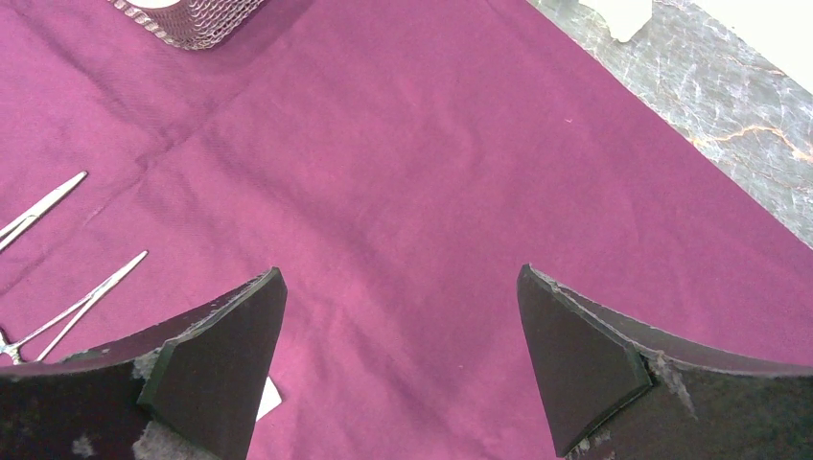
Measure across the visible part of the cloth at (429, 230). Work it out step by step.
Actual size ≈ 58.3 cm
Edges: (30, 230), (786, 230)
Apparent size = 786 - 30 = 756 px
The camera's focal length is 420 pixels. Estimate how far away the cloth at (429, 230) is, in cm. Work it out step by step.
Depth = focal length × actual size / apparent size = 420 × 58.3 / 756 = 32.4 cm
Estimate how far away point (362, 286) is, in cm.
29.9
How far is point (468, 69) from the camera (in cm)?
34.2
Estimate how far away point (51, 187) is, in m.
0.289
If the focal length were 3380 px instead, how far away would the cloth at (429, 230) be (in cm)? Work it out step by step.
Depth = focal length × actual size / apparent size = 3380 × 58.3 / 756 = 260.7 cm
